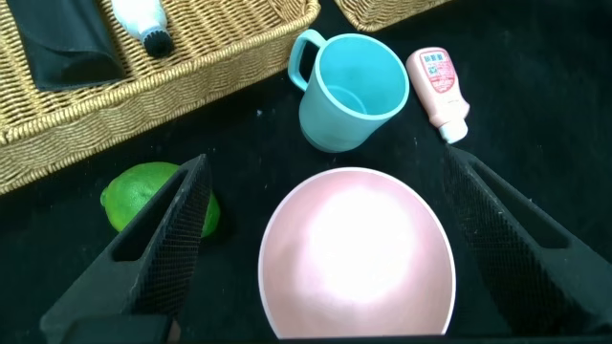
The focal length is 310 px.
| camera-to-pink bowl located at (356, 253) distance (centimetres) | 28.5 |
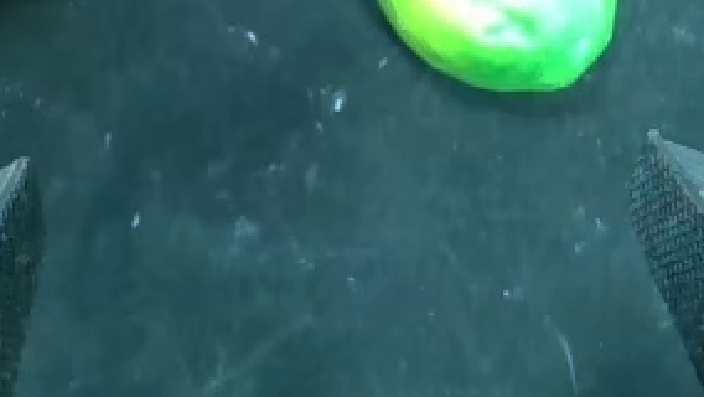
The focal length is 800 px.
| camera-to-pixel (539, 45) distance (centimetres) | 24.6 |
